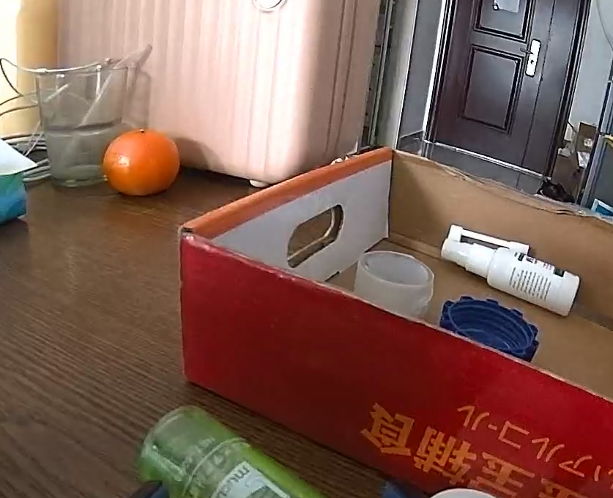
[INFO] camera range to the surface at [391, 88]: 384 centimetres.
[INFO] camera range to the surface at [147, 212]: 42 centimetres.
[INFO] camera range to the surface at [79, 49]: 50 centimetres.
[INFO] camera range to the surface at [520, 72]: 416 centimetres.
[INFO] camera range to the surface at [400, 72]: 382 centimetres.
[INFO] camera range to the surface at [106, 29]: 48 centimetres.
